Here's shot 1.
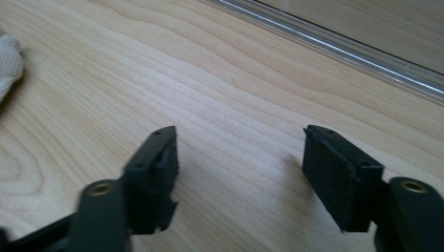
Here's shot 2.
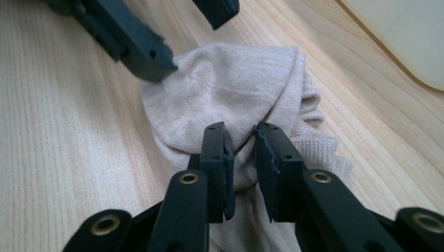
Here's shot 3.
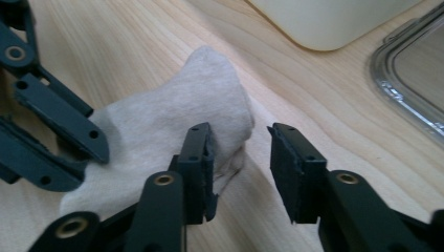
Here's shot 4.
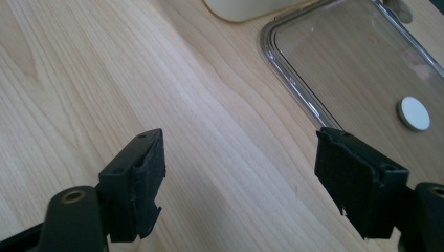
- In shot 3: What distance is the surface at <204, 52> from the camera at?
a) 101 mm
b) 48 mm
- a)
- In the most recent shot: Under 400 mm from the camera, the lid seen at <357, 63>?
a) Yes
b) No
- a)
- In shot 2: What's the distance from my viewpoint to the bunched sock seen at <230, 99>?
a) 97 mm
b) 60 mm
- a)
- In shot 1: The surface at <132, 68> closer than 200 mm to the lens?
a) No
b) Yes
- b)
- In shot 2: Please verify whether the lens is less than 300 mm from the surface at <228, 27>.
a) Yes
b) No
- a)
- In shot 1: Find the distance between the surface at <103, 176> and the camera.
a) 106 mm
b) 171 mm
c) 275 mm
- a)
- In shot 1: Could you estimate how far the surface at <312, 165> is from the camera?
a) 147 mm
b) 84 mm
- b)
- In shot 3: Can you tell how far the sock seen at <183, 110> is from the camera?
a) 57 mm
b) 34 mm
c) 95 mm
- c)
